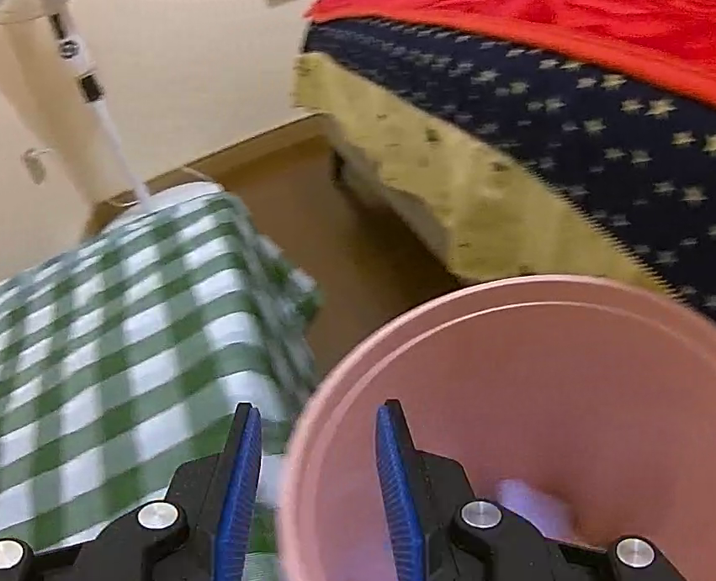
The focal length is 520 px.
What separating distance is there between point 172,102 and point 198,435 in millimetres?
1352

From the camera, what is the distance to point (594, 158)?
0.28m

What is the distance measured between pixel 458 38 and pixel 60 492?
0.45 metres

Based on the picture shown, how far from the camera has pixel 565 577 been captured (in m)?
0.07

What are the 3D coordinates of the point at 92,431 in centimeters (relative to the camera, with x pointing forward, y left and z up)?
(28.0, 16.2, -8.8)

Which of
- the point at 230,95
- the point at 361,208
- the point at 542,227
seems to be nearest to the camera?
the point at 542,227

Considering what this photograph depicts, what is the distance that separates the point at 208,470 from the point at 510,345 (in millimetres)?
256

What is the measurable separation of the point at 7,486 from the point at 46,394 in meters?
0.08

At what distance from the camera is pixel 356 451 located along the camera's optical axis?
28.0 centimetres

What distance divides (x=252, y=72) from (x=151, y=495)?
1410 millimetres

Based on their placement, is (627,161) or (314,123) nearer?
(627,161)

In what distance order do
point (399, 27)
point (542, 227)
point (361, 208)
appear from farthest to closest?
point (361, 208), point (399, 27), point (542, 227)

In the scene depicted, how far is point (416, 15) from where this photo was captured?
470 mm

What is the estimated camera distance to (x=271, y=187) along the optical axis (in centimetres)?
137.8

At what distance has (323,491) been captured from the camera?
248mm

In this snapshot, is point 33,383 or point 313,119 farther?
point 313,119

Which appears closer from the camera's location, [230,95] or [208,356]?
[208,356]

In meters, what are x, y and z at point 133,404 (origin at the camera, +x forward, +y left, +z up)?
(0.290, 0.136, -0.070)

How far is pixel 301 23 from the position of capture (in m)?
1.39

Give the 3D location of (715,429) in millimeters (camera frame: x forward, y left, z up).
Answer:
(228, -199, -75)

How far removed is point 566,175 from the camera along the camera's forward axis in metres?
0.32

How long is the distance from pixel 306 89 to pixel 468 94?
2.373 feet

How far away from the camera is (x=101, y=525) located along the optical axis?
222 millimetres
